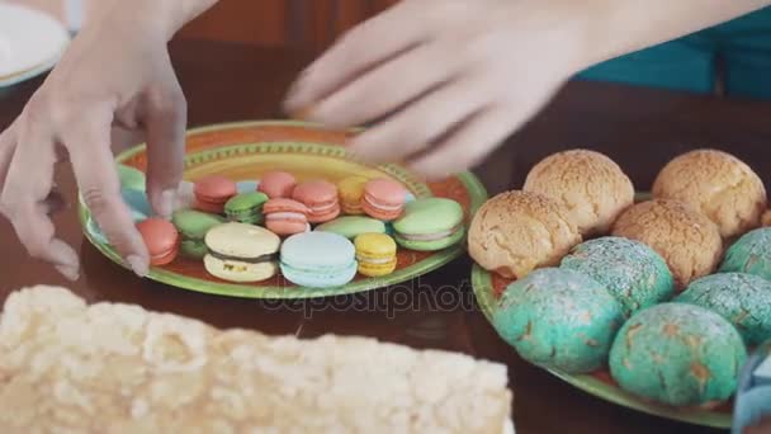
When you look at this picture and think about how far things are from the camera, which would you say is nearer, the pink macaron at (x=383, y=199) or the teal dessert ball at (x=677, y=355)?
teal dessert ball
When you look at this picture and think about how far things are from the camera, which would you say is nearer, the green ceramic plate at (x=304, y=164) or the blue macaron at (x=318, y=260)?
blue macaron
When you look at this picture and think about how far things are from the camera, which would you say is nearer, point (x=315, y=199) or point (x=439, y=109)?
point (x=439, y=109)
